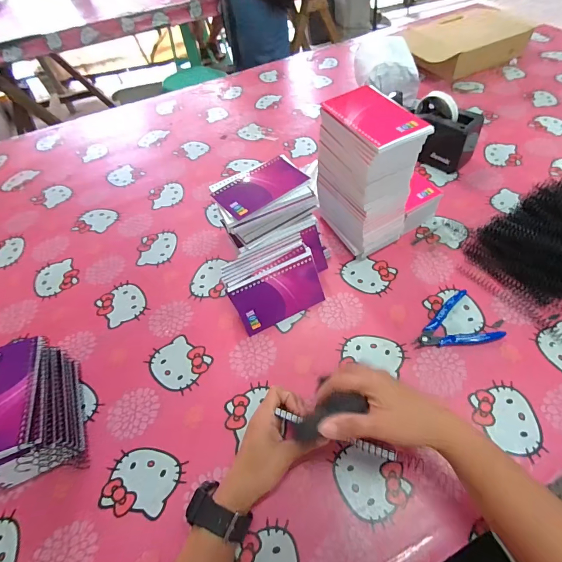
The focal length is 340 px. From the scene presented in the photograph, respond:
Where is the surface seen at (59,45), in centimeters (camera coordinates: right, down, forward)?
(-96.4, -103.4, 158.7)

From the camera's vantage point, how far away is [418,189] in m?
0.554

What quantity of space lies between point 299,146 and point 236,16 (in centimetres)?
117.9

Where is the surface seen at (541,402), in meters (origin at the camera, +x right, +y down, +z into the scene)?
(0.324, 0.151, 0.406)

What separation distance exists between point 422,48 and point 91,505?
1137 mm

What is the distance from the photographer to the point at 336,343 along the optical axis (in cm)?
49.0

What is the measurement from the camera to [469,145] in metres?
0.666

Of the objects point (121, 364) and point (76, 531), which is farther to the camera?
point (121, 364)

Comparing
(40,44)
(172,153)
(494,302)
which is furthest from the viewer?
(40,44)

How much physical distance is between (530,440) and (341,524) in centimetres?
23.9

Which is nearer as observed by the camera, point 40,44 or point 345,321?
point 345,321

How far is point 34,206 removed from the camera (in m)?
0.797

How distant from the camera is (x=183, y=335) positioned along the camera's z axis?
53.5cm

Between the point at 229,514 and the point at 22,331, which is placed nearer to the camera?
the point at 229,514

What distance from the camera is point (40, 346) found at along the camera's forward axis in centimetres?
44.1

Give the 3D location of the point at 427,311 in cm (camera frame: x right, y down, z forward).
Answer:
(22.0, 4.6, 49.7)

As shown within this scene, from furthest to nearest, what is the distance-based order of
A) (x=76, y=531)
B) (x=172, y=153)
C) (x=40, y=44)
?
(x=40, y=44) > (x=172, y=153) > (x=76, y=531)

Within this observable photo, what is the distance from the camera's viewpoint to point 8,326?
0.595 metres

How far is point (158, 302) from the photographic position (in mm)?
581

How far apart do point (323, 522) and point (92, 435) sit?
0.307m

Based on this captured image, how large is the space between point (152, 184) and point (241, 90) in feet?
1.476

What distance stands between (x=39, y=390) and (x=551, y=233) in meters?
0.711

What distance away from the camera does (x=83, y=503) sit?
1.369 feet
